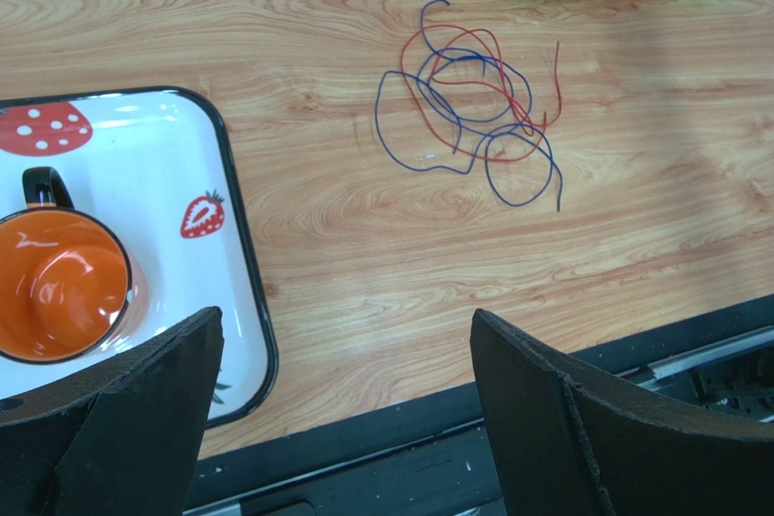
viewer distance to the orange mug at (45, 282): 0.33 m
the orange mug at (45, 282) horizontal side vs hand: left
